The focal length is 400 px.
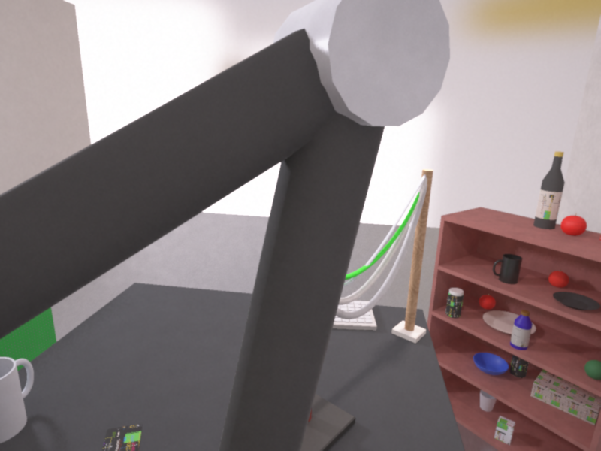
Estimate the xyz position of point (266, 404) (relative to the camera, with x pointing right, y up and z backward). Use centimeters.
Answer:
(-2.8, -14.5, -32.6)

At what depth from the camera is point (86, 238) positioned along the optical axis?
0.763 feet

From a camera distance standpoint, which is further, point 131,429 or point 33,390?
point 33,390

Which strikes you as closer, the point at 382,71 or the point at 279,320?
the point at 382,71

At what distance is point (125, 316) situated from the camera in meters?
1.008

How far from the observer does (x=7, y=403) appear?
624mm

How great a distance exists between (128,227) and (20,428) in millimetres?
630

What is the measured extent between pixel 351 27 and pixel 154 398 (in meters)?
0.718

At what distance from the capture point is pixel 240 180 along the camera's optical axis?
272mm

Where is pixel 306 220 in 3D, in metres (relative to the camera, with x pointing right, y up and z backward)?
(0.005, 0.004, -0.297)

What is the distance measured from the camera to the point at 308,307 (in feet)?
1.018

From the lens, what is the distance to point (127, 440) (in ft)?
2.089

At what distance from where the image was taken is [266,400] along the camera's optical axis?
0.325m

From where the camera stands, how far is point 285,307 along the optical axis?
310 millimetres

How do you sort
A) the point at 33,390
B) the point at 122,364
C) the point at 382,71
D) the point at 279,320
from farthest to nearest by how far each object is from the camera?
the point at 122,364
the point at 33,390
the point at 279,320
the point at 382,71

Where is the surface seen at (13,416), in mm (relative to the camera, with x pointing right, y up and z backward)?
(-455, -301, -635)

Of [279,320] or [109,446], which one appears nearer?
[279,320]

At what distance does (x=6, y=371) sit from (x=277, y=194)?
645mm

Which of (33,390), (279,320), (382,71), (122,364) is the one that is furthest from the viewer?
(122,364)

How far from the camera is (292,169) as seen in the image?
0.980ft

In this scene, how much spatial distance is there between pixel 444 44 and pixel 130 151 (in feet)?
0.721

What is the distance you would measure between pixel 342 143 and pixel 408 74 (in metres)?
0.063

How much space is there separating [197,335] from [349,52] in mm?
822
